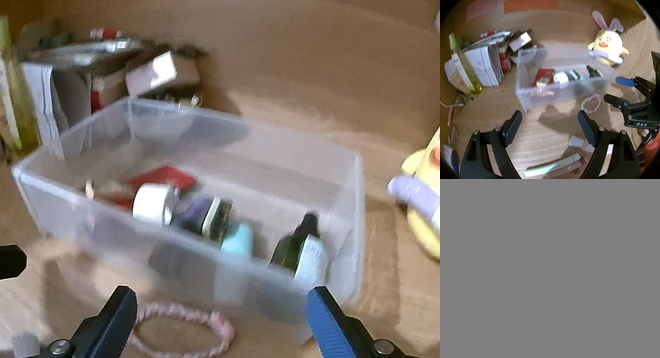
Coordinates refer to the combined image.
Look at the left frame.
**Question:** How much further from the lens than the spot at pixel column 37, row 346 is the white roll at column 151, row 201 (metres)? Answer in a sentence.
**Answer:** Taking the spot at pixel column 37, row 346 as the reference, the white roll at column 151, row 201 is farther away by 0.083 m.

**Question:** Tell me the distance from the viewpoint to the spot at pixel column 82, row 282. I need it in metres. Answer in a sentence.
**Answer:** The distance between the lens and the spot at pixel column 82, row 282 is 0.191 m.

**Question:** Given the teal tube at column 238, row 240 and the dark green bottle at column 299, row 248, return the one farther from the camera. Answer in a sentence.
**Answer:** From the camera's viewpoint, the farther of the teal tube at column 238, row 240 and the dark green bottle at column 299, row 248 is the teal tube.

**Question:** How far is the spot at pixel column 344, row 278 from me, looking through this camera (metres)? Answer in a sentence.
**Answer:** From the lens, the spot at pixel column 344, row 278 is about 0.131 m away.

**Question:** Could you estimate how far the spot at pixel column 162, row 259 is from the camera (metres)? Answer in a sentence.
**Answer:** The scene depth at the spot at pixel column 162, row 259 is 0.159 m.

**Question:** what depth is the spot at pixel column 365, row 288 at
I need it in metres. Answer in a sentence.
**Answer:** The spot at pixel column 365, row 288 lies at roughly 0.198 m from the camera.

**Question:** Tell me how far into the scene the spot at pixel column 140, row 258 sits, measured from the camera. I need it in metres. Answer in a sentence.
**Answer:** The distance between the lens and the spot at pixel column 140, row 258 is 0.172 m.

